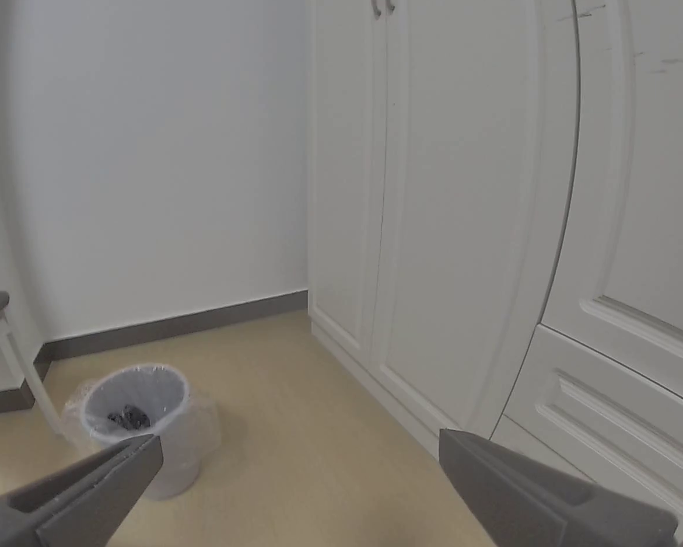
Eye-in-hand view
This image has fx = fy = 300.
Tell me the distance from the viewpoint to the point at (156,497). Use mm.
475
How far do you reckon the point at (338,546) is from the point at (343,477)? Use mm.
167
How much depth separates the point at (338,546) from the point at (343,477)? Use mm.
156
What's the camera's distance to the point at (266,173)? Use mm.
1126
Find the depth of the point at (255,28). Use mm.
913
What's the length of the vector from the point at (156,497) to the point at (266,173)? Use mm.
1103
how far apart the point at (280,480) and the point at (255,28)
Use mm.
1438
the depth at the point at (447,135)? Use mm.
520
